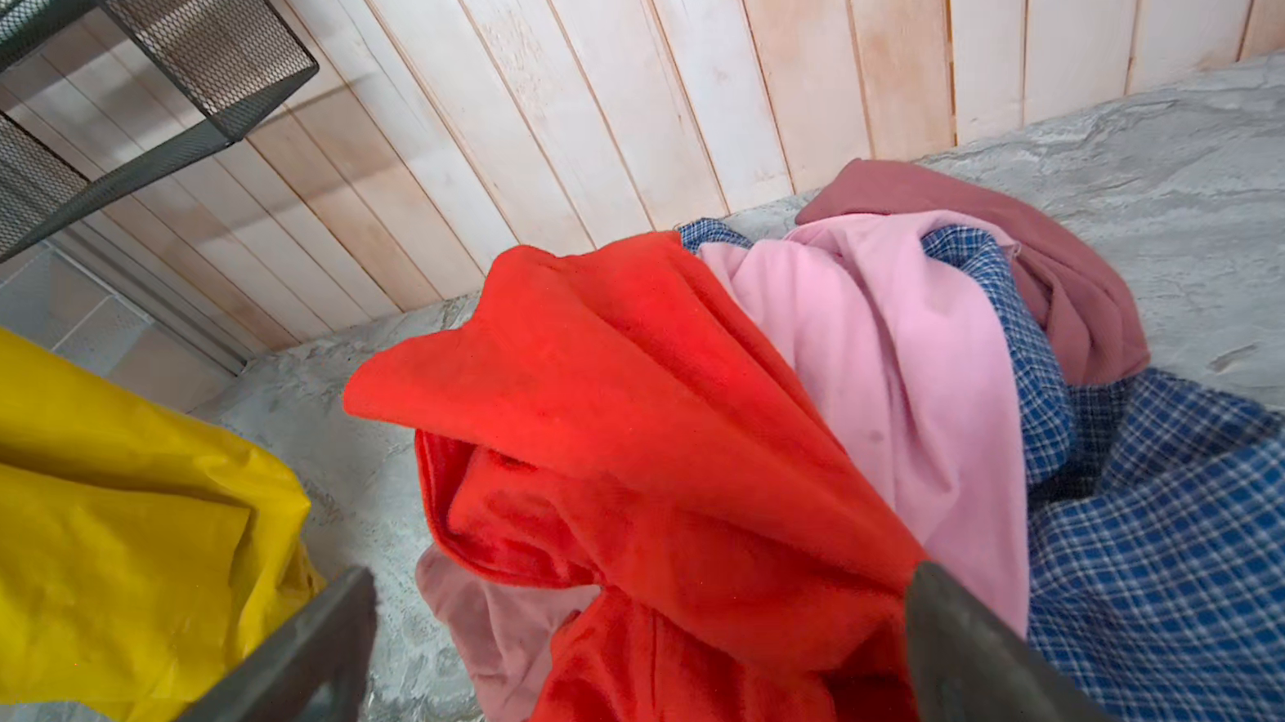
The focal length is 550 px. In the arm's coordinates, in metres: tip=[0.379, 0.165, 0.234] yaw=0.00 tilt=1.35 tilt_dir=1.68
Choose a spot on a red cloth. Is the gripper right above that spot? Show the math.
Red cloth: at (629, 452)
Going straight down, the gripper lands at: (770, 716)
Offset right in the picture ≈ -0.020 m
Offset up in the picture ≈ 0.053 m
Picture right, in the arm's axes = (cos(yaw), sin(yaw)) = (cos(0.00), sin(0.00)) = (1.000, 0.000)
Picture up, in the arm's axes = (-sin(yaw), cos(yaw)) = (0.000, 1.000)
Move = offset right × picture right + offset up × picture up = -0.020 × (1.000, 0.000) + 0.053 × (0.000, 1.000) = (-0.020, 0.053) m
Goal = tip + move = (0.379, 0.165) + (-0.020, 0.053) = (0.359, 0.218) m
Distance to move = √((-0.020)² + 0.053²) = 0.057 m
Lined up (within 0.02 m)? 0.057 ≥ 0.02, so no
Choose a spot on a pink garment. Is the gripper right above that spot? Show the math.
Pink garment: at (880, 323)
Going straight down, the gripper lands at: (770, 716)
Offset right in the picture ≈ 0.068 m
Offset up in the picture ≈ 0.138 m
Picture right, in the arm's axes = (cos(yaw), sin(yaw)) = (cos(0.00), sin(0.00)) = (1.000, 0.000)
Picture up, in the arm's axes = (-sin(yaw), cos(yaw)) = (0.000, 1.000)
Move = offset right × picture right + offset up × picture up = 0.068 × (1.000, 0.000) + 0.138 × (0.000, 1.000) = (0.068, 0.138) m
Goal = tip + move = (0.379, 0.165) + (0.068, 0.138) = (0.447, 0.303) m
Distance to move = √(0.068² + 0.138²) = 0.154 m
Lined up (within 0.02 m)? 0.154 ≥ 0.02, so no
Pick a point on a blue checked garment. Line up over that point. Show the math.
Blue checked garment: at (1175, 572)
Going straight down, the gripper lands at: (770, 716)
Offset right in the picture ≈ 0.116 m
Offset up in the picture ≈ 0.030 m
Picture right, in the arm's axes = (cos(yaw), sin(yaw)) = (cos(0.00), sin(0.00)) = (1.000, 0.000)
Picture up, in the arm's axes = (-sin(yaw), cos(yaw)) = (0.000, 1.000)
Move = offset right × picture right + offset up × picture up = 0.116 × (1.000, 0.000) + 0.030 × (0.000, 1.000) = (0.116, 0.030) m
Goal = tip + move = (0.379, 0.165) + (0.116, 0.030) = (0.495, 0.195) m
Distance to move = √(0.116² + 0.030²) = 0.120 m
Lined up before moving (within 0.02 m)? 0.120 ≥ 0.02, so no
